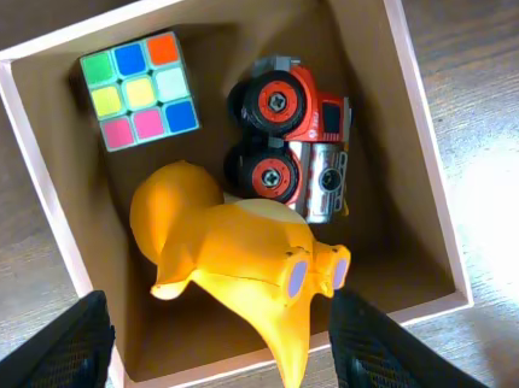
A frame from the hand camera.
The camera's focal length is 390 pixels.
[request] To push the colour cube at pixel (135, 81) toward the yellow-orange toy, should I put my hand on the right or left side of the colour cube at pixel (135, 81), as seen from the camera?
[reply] Left.
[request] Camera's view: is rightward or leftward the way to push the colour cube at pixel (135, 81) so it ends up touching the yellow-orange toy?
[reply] Rightward.
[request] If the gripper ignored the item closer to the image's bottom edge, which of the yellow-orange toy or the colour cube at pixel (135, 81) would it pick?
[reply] The colour cube.
